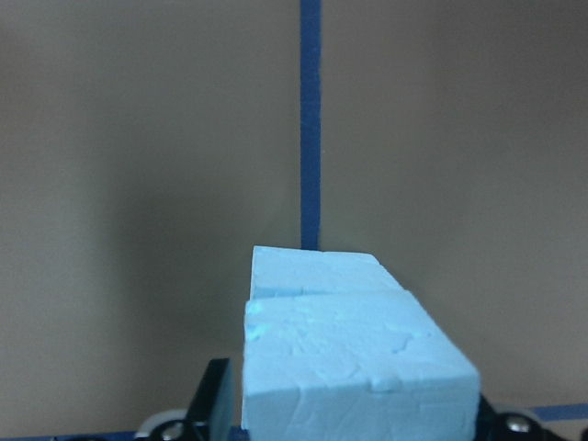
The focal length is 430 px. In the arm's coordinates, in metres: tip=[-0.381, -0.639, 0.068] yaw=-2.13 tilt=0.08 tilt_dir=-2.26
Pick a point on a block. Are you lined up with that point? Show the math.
Block: pixel (282, 271)
Going straight down, the gripper lands at: (310, 313)
Gap right in the picture ~ -0.016 m
Gap up in the picture ~ 0.033 m
Picture right, in the arm's axes = (cos(yaw), sin(yaw)) = (cos(-2.13), sin(-2.13)) = (-0.531, -0.848)
Picture up, in the arm's axes = (-sin(yaw), cos(yaw)) = (0.848, -0.531)
Move = gap right * picture right + gap up * picture up = -0.016 * (-0.531, -0.848) + 0.033 * (0.848, -0.531) = (0.036, -0.004) m
Target = tip + move = (-0.381, -0.639) + (0.036, -0.004) = (-0.345, -0.643) m
Length of the move = sqrt(0.036**2 + (-0.004)**2) = 0.036 m
Lined up (within 0.02 m)? 0.036 >= 0.02, so no
